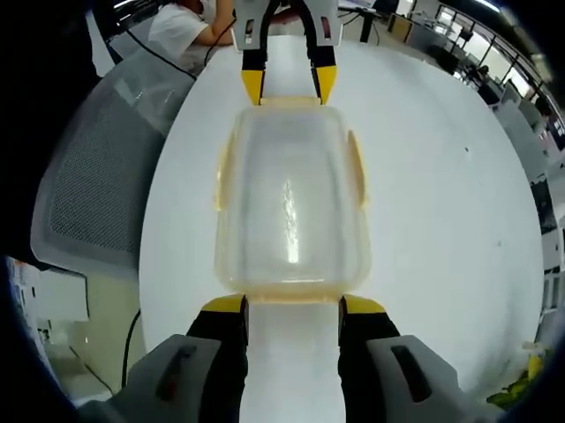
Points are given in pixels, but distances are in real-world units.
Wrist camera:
How far is the spot at pixel column 370, row 117 away from the spot at pixel column 237, row 89? Reply in plain English.

Somewhere around 24.2 cm.

How far is the spot at pixel column 184, row 185 away from the spot at pixel column 283, row 356? Reply in plain English.

Somewhere around 23.9 cm.

How far is the spot at pixel column 184, row 166 away from the spot at pixel column 375, row 279? Reply in plain English.

Somewhere around 28.5 cm.

Which one's nearer, the spot at pixel column 184, row 166 or the spot at pixel column 375, row 279? Reply in plain English.

That would be the spot at pixel column 375, row 279.

The spot at pixel column 283, row 356 — depth? Reply in plain English.

It's 15.4 cm away.

distance from camera to the spot at pixel column 237, row 89? Reply in plain English.

Its depth is about 28.4 cm.

How far away from the viewer does the spot at pixel column 184, row 185 sit? Reply in plain English.

It's 22.0 cm away.

